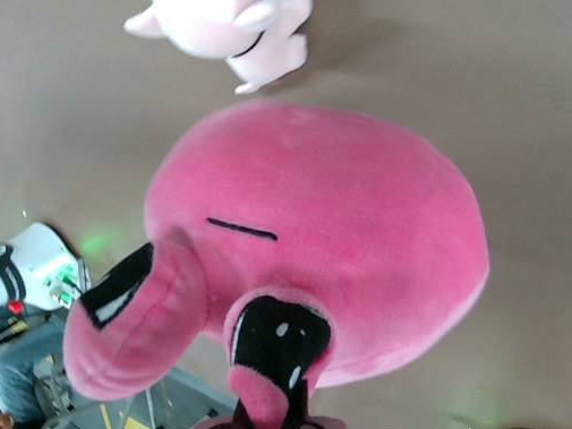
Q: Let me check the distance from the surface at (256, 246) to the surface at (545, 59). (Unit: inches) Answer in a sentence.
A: The surface at (545, 59) lies at a distance from the surface at (256, 246) of about 15.3 in.
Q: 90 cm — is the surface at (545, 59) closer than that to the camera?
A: yes
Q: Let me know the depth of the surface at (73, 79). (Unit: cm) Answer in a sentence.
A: Along the camera's viewing axis, the surface at (73, 79) is 78.7 cm out.
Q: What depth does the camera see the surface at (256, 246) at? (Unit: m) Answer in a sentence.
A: The camera sees the surface at (256, 246) at a depth of 0.191 m.
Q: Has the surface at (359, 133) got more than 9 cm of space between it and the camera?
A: yes
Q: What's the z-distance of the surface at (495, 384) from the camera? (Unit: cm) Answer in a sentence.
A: The surface at (495, 384) sits 59.3 cm from the camera.
